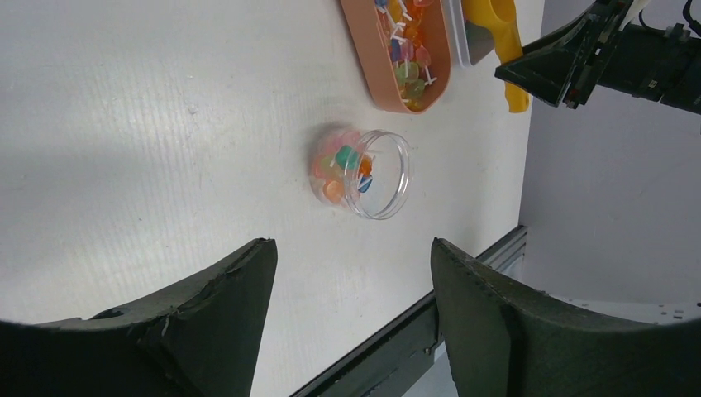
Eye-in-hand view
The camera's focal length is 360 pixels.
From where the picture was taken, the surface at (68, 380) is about 4.8 centimeters away.
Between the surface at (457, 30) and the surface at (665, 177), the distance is 56.7 centimeters.
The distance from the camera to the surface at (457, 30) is 37.8 centimeters.
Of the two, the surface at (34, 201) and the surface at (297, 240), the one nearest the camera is the surface at (34, 201).
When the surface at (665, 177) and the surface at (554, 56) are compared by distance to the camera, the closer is the surface at (554, 56).
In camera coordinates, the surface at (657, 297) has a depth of 72.4 centimeters.
